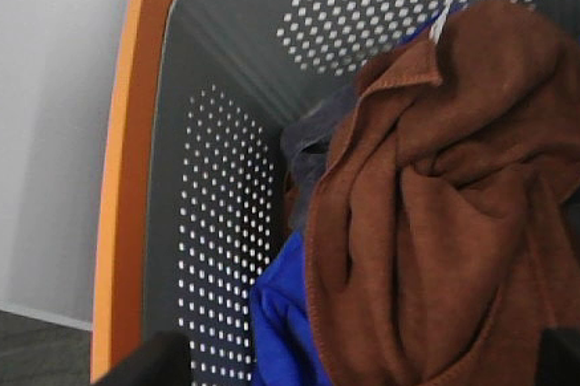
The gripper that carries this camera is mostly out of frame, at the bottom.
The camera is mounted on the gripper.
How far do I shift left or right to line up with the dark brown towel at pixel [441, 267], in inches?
Seen from the wrist camera, the dark brown towel at pixel [441, 267] is offset from the fingertips by 1.5 inches right.
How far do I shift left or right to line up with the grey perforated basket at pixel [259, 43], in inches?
Seen from the wrist camera, the grey perforated basket at pixel [259, 43] is offset from the fingertips by 2.5 inches left.
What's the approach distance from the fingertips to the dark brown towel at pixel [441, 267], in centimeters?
The gripper's remaining advance to be level with the dark brown towel at pixel [441, 267] is 15.8 centimeters.
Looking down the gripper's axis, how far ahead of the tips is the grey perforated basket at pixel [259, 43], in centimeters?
Depth-wise, along the approach, the grey perforated basket at pixel [259, 43] lies in front of the fingers by 34.8 centimeters.
